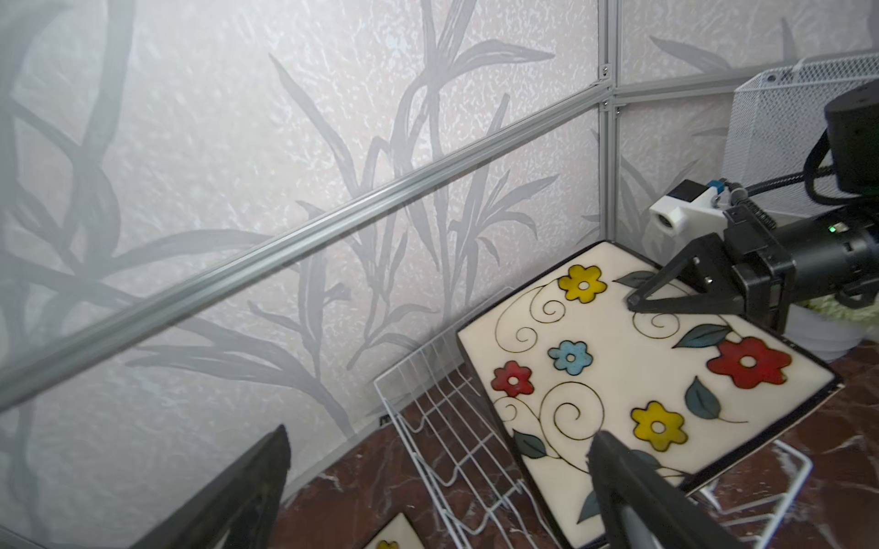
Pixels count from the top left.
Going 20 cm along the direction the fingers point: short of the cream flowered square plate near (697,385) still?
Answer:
Nope.
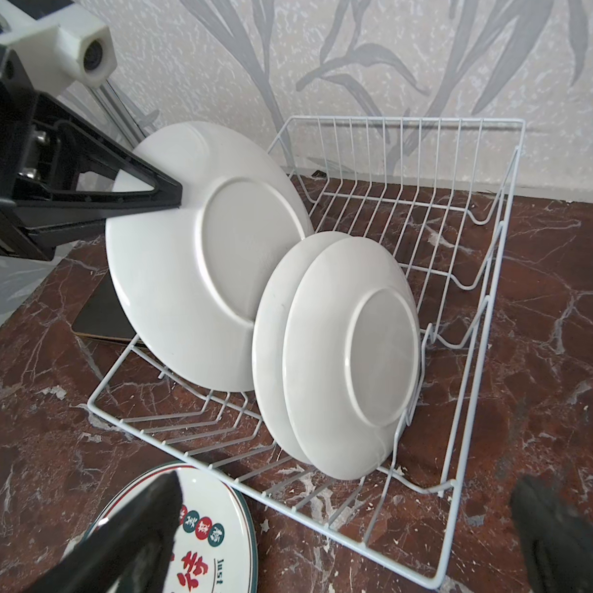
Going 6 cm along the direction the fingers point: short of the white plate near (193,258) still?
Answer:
Yep.
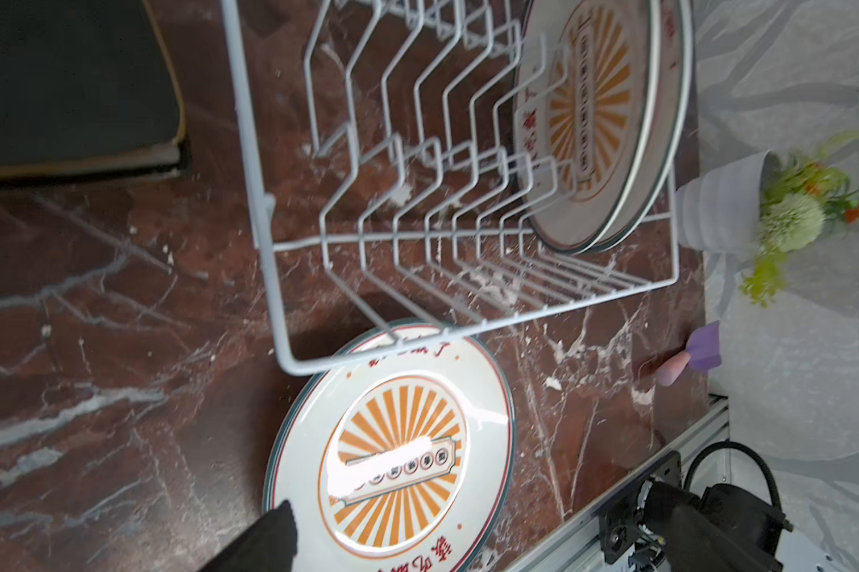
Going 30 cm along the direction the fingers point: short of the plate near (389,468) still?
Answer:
Nope.
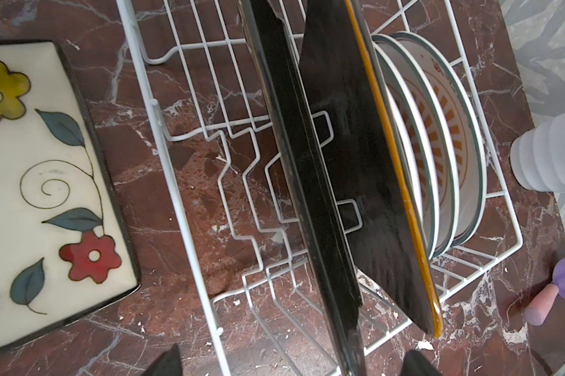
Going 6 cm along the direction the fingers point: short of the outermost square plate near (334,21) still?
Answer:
Yep.
